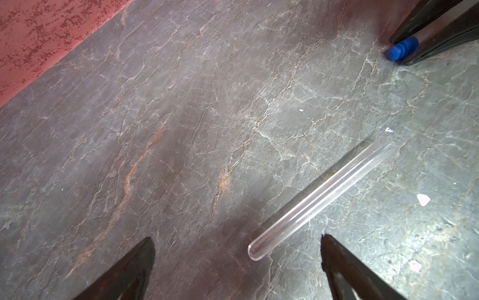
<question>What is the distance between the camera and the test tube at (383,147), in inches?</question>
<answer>Approximately 5.9 in.</answer>
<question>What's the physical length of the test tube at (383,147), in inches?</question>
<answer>Approximately 6.3 in.</answer>
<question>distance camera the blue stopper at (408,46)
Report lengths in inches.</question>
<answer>Approximately 6.5 in.</answer>
